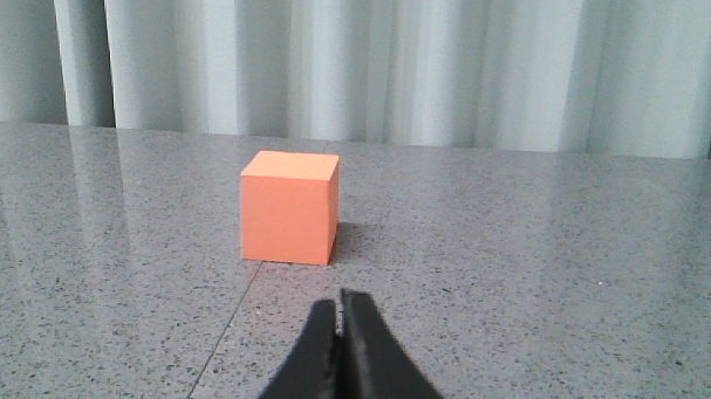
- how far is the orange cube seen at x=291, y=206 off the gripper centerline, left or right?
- That's 33 millimetres to the left.
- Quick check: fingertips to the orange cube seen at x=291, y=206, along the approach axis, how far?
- About 256 millimetres, forward only.
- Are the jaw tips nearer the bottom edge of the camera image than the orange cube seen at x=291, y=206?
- Yes.
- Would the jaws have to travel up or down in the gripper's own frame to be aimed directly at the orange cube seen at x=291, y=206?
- It's down.
